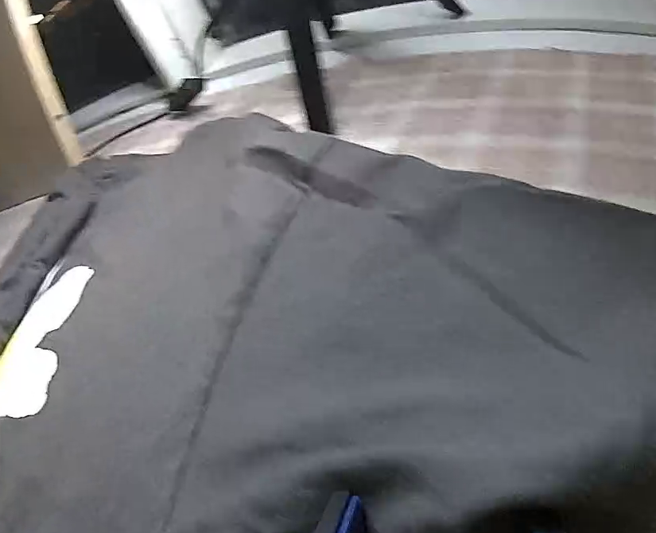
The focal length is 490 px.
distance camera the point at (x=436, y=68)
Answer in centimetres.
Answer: about 32.0 centimetres
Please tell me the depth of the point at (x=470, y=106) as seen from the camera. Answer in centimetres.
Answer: about 27.1 centimetres
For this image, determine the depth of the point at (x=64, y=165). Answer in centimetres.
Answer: about 45.4 centimetres
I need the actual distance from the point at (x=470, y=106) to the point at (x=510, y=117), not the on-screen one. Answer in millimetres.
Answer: about 29 millimetres
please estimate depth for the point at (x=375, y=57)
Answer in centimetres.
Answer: about 36.4 centimetres
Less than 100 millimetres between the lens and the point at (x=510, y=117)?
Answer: no
